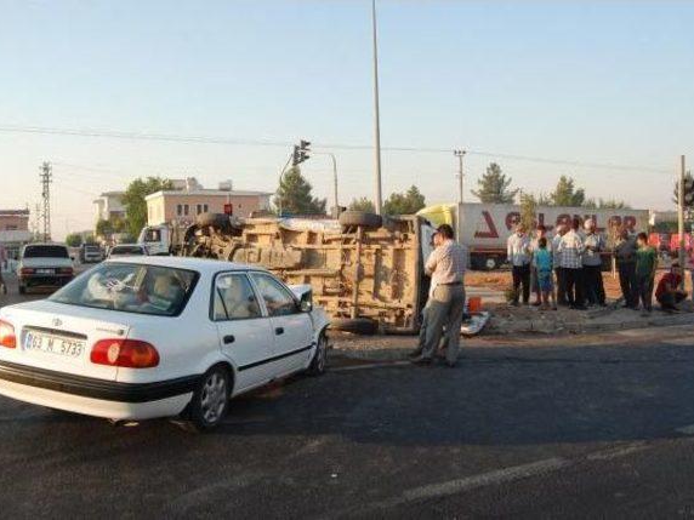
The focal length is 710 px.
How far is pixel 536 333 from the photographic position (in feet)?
39.7

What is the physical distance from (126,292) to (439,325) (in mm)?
4276

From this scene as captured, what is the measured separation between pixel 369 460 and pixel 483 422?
149 cm

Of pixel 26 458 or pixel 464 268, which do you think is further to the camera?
pixel 464 268

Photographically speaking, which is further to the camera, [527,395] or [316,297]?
[316,297]

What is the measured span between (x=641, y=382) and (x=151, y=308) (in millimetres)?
5567

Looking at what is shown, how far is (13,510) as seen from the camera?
416 cm

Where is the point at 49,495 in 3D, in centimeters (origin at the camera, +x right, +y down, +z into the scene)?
(-185, 146, 441)

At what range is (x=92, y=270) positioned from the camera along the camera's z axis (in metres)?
6.18

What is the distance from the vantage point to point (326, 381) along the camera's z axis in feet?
26.0

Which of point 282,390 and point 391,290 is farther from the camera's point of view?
point 391,290

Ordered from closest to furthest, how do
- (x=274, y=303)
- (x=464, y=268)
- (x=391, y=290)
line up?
1. (x=274, y=303)
2. (x=464, y=268)
3. (x=391, y=290)

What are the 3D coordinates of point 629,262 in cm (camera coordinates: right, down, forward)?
(564, 5, 1429)

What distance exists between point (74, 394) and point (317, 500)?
78.1 inches

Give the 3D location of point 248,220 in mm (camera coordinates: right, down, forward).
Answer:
(-1758, -711, 12671)

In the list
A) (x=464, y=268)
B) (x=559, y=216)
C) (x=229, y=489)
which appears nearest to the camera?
(x=229, y=489)

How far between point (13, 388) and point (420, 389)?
3978 millimetres

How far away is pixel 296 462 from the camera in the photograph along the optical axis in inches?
203

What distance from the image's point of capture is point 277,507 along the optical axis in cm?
428

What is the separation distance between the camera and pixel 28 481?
4646 millimetres

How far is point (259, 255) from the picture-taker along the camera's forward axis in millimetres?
12235

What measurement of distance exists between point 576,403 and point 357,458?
286 cm

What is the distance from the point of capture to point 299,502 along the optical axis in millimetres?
4374
